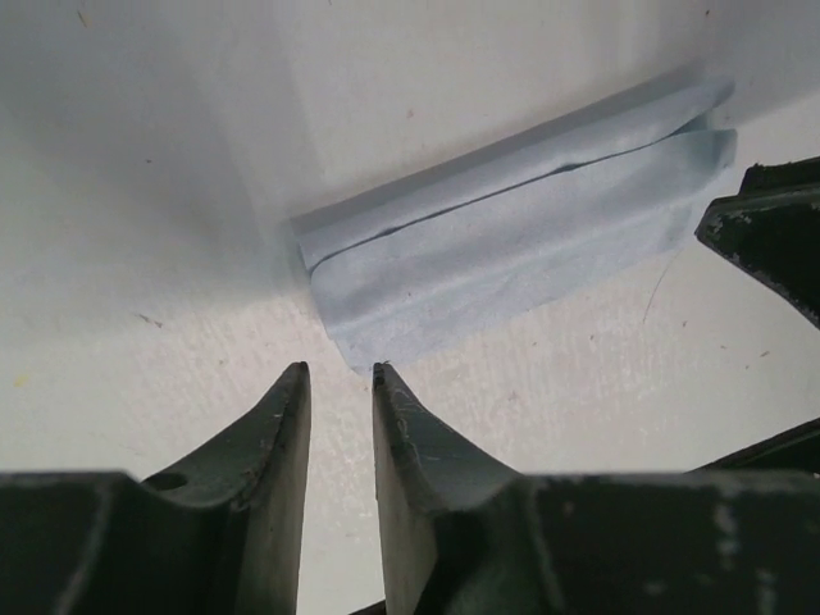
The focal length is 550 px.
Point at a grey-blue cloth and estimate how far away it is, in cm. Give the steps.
Position in the image: (508, 227)
Opposite edges: (317, 304), (735, 141)
Size in the image = sqrt((735 - 317)^2 + (304 - 141)^2) = 449 px
Real size ≈ 14.4 cm
Distance from the camera = focal length * real size / size in the image = 550 * 14.4 / 449 = 17.6 cm
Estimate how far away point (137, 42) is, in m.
0.133
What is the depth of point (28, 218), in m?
0.145
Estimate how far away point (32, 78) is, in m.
0.131
